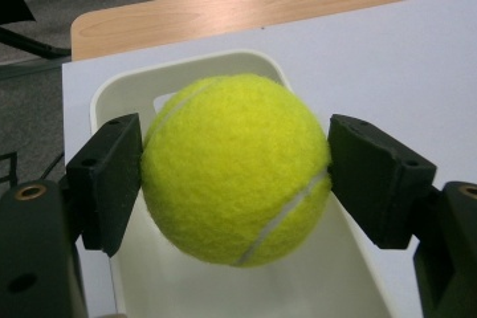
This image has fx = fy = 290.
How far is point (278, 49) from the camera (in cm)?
28.2
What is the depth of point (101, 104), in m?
0.147
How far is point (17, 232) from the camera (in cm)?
6.0
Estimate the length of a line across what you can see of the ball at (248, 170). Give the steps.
Actual span ≈ 6.4 cm
Edges: (142, 170), (325, 170)
Span in the image = 325 - 142 = 183 px
